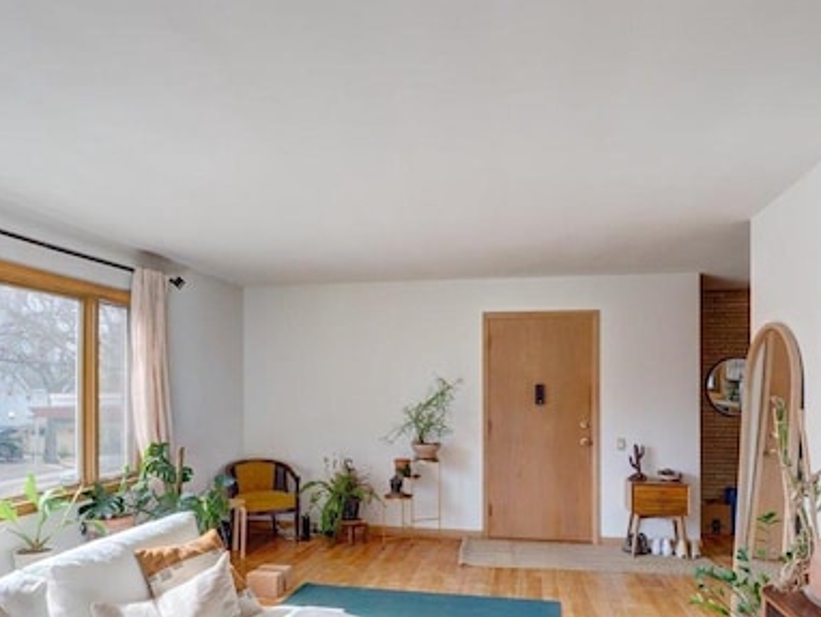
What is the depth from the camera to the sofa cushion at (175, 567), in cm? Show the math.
Edges: (142, 576), (224, 543)
Physical size across the view ~ 34.2 cm
Size in pixels = sqrt((224 - 142)**2 + (576 - 543)**2) = 88 px
Focal length ~ 560 px
Depth = focal length * physical size / size in pixels = 560 * 34.2 / 88 = 217.6 cm
